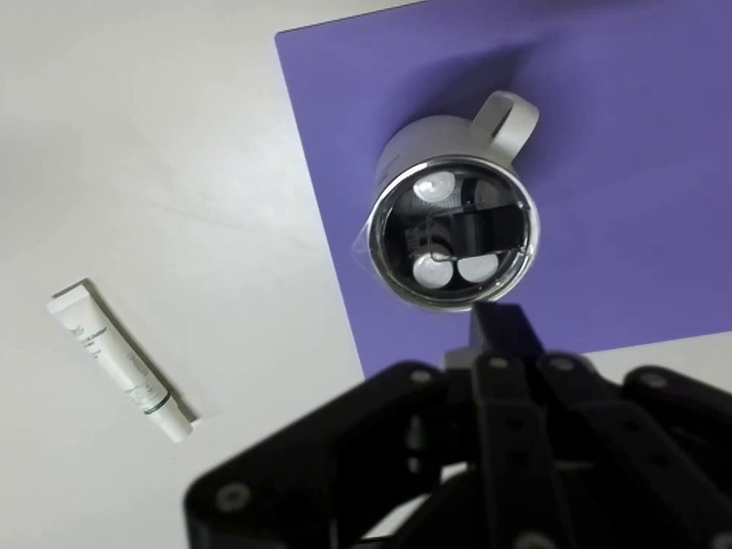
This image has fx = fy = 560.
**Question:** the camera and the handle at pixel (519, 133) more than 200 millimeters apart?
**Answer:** Yes

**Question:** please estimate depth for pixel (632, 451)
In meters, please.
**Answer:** Somewhere near 0.088 meters.

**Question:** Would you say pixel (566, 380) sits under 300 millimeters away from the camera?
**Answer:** Yes

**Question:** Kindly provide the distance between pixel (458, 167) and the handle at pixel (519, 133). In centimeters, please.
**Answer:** I'd say 3.6 centimeters.

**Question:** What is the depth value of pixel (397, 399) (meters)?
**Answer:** Close to 0.111 meters.

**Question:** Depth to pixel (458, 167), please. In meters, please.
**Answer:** Around 0.257 meters.

